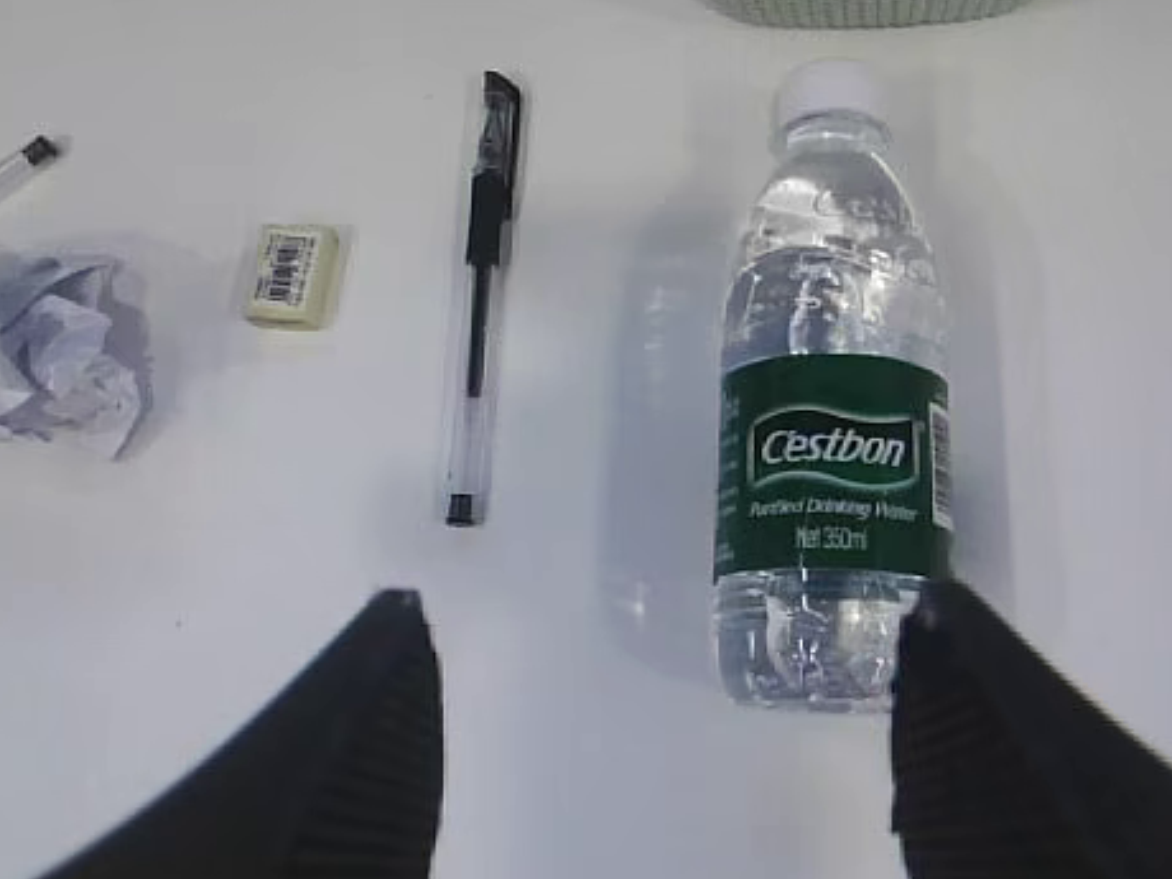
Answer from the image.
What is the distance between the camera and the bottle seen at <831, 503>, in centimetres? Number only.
29.7
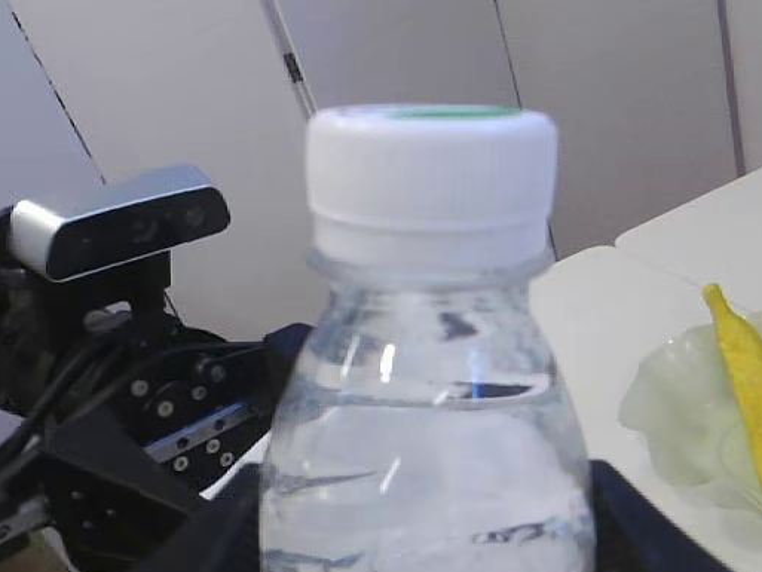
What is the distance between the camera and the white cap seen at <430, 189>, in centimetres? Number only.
8.5
